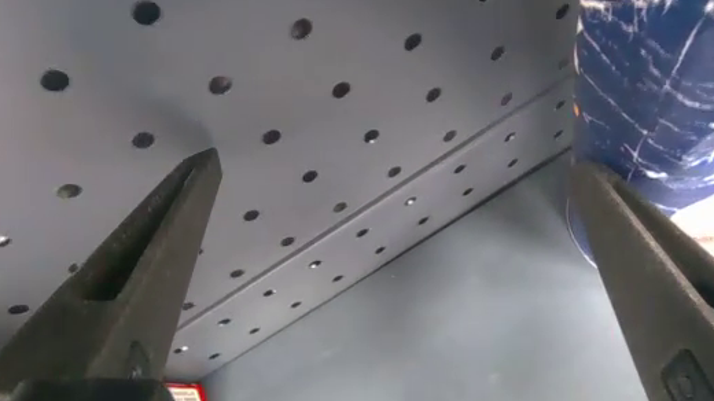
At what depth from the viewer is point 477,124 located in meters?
0.172

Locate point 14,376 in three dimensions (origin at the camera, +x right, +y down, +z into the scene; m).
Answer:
(-0.050, 0.026, 0.066)

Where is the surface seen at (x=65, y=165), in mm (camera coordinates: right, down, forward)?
(-75, -9, 116)

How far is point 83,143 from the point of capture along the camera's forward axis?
0.113 m

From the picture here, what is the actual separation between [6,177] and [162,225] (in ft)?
0.157

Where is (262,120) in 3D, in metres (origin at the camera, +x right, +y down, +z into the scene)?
(-0.027, -0.023, 0.131)

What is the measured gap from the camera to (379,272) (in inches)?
9.02

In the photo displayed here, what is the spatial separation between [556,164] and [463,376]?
108mm

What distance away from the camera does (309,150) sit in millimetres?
149

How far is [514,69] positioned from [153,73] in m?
0.115

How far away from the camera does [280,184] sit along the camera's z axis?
0.510 ft

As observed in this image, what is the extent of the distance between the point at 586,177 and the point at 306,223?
10.1 centimetres

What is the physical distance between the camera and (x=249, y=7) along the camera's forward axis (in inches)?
4.11

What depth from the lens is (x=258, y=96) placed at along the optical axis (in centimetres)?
12.5

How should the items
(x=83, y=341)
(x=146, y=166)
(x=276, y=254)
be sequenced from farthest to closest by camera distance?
(x=276, y=254) → (x=146, y=166) → (x=83, y=341)

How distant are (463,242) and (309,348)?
0.301 feet

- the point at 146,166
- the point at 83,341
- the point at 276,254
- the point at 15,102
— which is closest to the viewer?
the point at 83,341

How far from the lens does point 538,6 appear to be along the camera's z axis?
0.138m

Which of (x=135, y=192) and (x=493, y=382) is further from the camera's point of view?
(x=493, y=382)

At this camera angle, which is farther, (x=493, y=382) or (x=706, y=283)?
(x=493, y=382)

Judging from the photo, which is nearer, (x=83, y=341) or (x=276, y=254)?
(x=83, y=341)

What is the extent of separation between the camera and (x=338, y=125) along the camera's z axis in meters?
0.145
